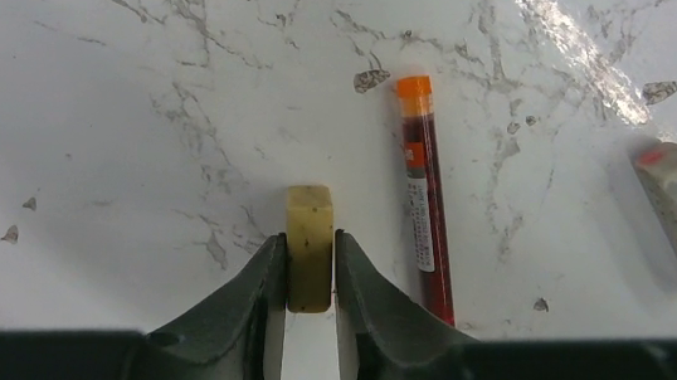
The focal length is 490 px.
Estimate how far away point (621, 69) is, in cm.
14.2
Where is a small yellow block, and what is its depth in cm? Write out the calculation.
Pixel: (308, 213)
Endpoints: (309, 185), (309, 312)
Apparent span = 312 - 185 = 127 px
Actual span: about 3.7 cm
Depth = focal length * actual span / apparent span = 490 * 3.7 / 127 = 14.3 cm
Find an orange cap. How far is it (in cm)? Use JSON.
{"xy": [414, 88], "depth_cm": 13.8}
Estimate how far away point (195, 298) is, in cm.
16.4
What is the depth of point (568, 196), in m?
0.152
